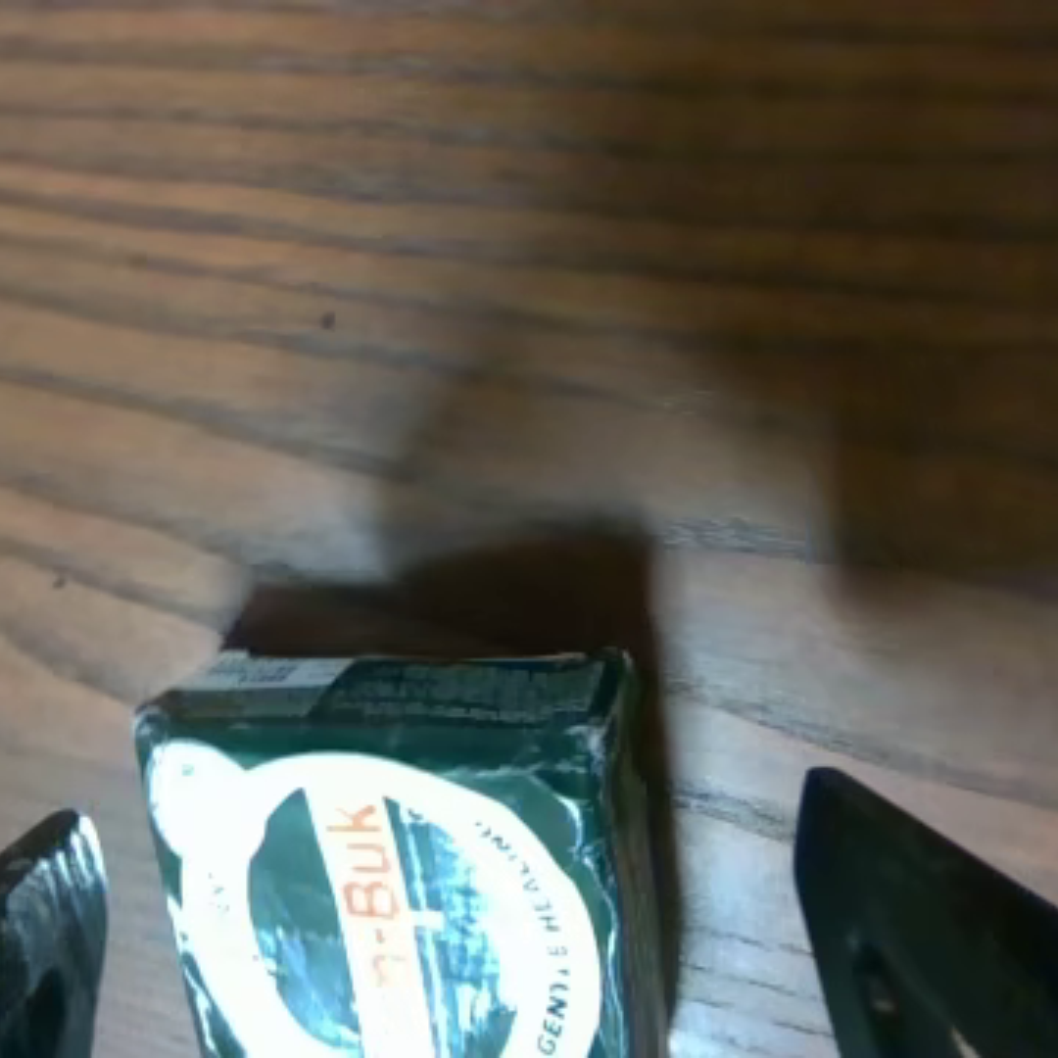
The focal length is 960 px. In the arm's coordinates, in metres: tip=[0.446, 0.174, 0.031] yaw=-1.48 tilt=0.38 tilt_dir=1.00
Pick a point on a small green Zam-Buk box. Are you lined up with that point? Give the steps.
Small green Zam-Buk box: pixel (401, 797)
Going straight down, the gripper lands at: (455, 811)
Gap right in the picture ≈ -0.007 m
Gap up in the picture ≈ 0.001 m
Picture right, in the arm's axes = (cos(yaw), sin(yaw)) = (cos(-1.48), sin(-1.48)) = (0.091, -0.996)
Picture up, in the arm's axes = (-sin(yaw), cos(yaw)) = (0.996, 0.091)
Move = gap right × picture right + gap up × picture up = -0.007 × (0.091, -0.996) + 0.001 × (0.996, 0.091) = (0.000, 0.007) m
New position = tip + move = (0.446, 0.174) + (0.000, 0.007) = (0.446, 0.181) m
Length of the move = √(0.000² + 0.007²) = 0.007 m
Lined up (within 0.02 m)? 0.007 < 0.02, so yes
